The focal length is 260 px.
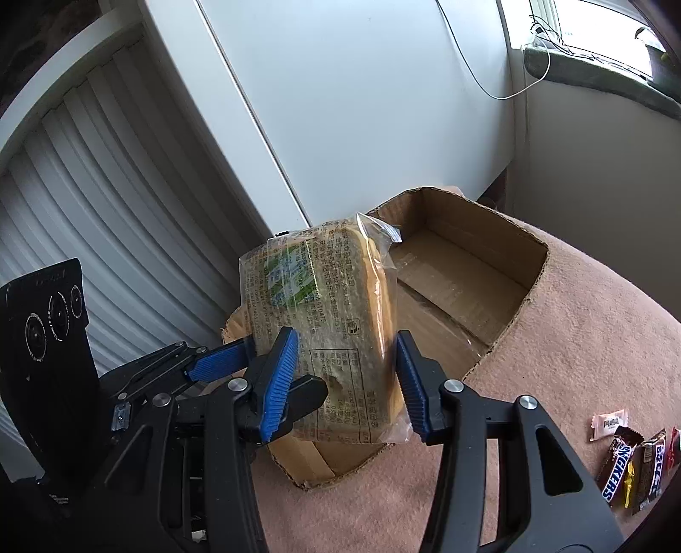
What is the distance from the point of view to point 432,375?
85 millimetres

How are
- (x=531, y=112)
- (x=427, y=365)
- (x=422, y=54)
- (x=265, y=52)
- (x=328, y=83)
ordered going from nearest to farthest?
(x=427, y=365), (x=265, y=52), (x=328, y=83), (x=422, y=54), (x=531, y=112)

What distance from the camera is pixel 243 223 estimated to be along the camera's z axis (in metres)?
0.358

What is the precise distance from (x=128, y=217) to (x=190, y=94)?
0.677 ft

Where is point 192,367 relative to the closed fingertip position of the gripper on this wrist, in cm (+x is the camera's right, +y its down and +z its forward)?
(-9.1, 2.2, 0.2)

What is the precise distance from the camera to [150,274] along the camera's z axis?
30.2 centimetres

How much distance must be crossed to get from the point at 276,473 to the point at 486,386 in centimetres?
19.4

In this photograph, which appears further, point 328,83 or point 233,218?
point 233,218

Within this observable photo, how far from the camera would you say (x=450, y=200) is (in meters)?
0.249

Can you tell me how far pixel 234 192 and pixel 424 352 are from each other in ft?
0.751

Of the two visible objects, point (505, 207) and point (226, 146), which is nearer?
point (226, 146)

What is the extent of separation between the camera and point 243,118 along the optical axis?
177mm

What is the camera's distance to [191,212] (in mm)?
307

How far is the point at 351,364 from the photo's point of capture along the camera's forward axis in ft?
0.357

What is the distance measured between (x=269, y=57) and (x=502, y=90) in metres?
0.525

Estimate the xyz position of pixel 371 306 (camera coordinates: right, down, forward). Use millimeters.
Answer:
(13, 16, 110)

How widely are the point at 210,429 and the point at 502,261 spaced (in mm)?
265

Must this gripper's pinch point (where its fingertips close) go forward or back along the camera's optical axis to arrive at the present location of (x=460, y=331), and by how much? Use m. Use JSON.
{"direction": "forward", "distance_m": 0.082}

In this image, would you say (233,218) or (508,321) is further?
(233,218)

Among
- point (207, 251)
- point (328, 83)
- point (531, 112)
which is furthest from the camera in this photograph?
point (531, 112)

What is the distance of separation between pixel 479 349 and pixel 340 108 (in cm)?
26.4

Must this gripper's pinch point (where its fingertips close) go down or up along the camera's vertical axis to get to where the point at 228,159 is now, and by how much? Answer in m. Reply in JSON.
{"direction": "up", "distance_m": 0.126}

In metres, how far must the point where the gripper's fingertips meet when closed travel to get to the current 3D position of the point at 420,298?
0.141

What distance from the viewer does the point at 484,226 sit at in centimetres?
22.8

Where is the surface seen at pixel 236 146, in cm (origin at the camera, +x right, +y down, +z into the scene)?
(-8.6, -10.0, 18.5)

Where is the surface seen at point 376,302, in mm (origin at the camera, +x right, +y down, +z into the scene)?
(14, 14, 110)

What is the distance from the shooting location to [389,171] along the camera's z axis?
1.040 feet
